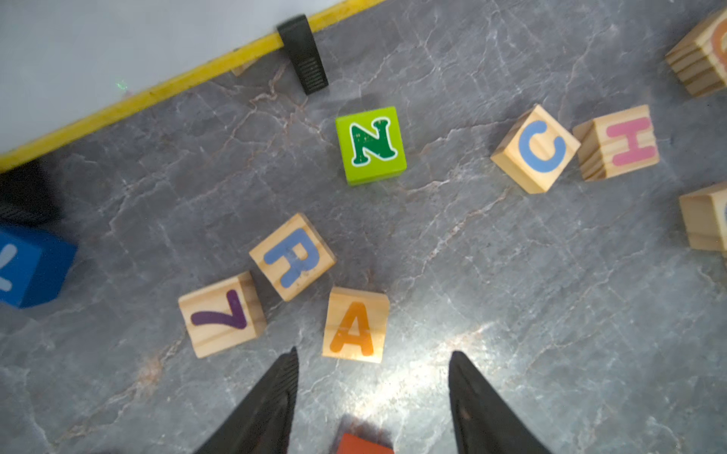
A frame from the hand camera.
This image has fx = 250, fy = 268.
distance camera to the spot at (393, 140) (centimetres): 12
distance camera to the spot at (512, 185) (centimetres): 14
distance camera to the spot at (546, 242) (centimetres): 14
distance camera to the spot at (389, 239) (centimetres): 14
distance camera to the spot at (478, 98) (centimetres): 14
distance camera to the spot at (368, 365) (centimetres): 14
